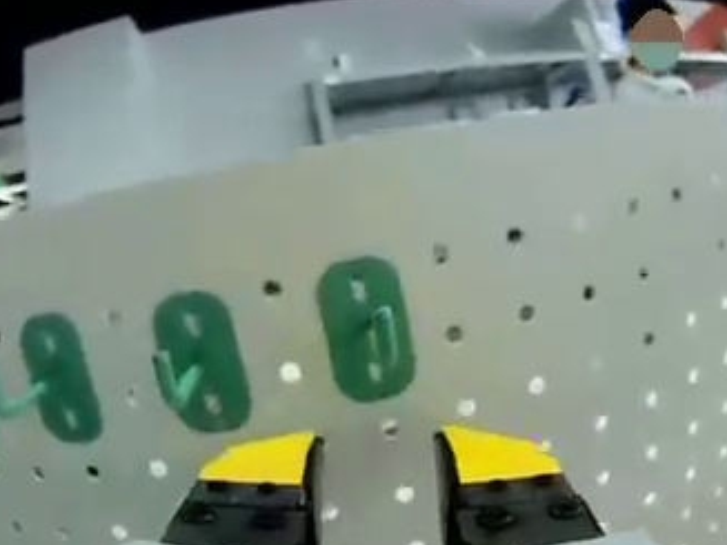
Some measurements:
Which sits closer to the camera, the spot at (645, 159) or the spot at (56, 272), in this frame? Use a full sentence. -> Of the two, the spot at (645, 159) and the spot at (56, 272), the one nearest the camera is the spot at (56, 272).
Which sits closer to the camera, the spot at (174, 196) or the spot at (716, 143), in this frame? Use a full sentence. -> Of the two, the spot at (174, 196) and the spot at (716, 143), the one nearest the camera is the spot at (174, 196).
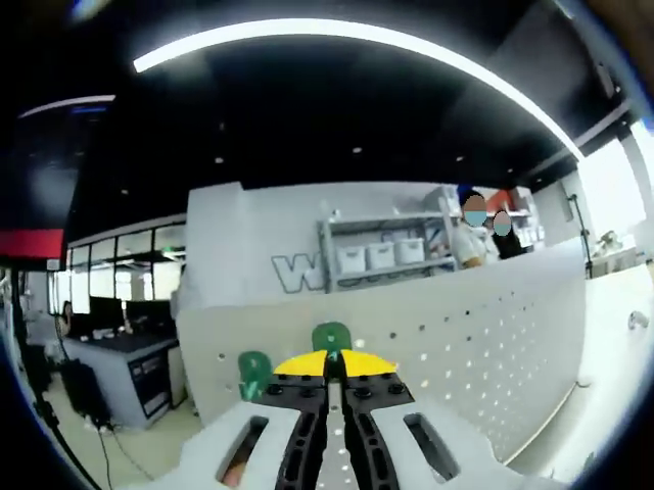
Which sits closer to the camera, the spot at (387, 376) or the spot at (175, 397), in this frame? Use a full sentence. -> Of the two, the spot at (387, 376) and the spot at (175, 397), the one nearest the camera is the spot at (387, 376).
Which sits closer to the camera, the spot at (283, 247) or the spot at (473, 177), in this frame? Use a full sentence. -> Of the two, the spot at (283, 247) and the spot at (473, 177), the one nearest the camera is the spot at (283, 247).
